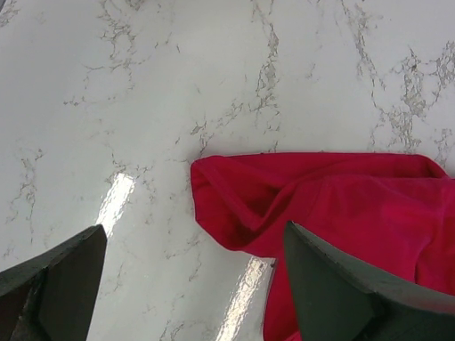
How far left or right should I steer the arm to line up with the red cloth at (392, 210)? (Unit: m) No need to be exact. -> Right: 0.17 metres.
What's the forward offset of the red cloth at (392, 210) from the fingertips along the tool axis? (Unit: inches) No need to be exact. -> Around 4 inches.
